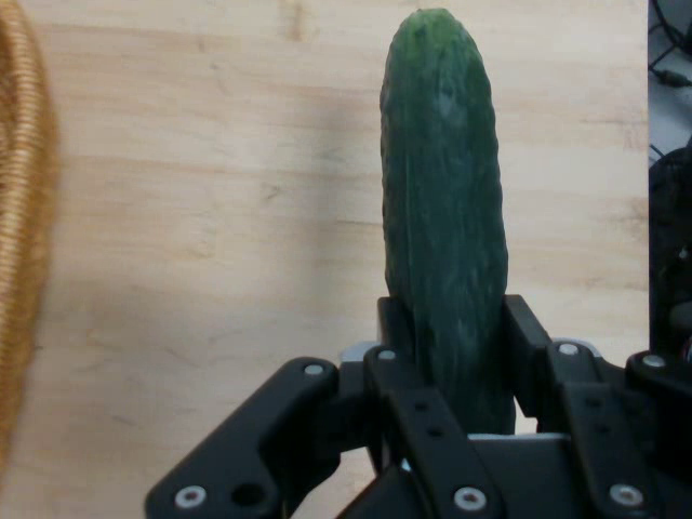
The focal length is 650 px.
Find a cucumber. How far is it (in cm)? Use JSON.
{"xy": [446, 248], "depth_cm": 18.4}
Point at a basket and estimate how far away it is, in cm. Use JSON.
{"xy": [27, 129], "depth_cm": 25.8}
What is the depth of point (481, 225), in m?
0.19
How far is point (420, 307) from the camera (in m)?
0.18
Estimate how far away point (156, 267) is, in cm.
32.2
